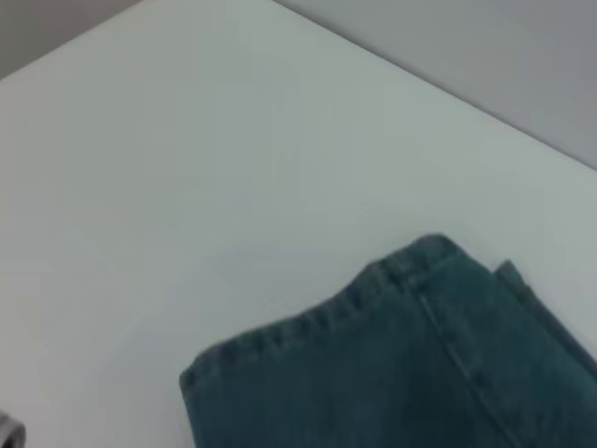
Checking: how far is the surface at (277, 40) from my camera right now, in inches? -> about 30.3 in
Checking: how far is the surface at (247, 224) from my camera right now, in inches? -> about 24.7 in
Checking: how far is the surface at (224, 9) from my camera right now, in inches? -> about 32.6 in
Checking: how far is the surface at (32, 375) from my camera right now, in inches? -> about 23.2 in
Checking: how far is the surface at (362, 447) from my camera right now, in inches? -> about 19.1 in
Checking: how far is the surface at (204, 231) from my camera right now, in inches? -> about 25.0 in
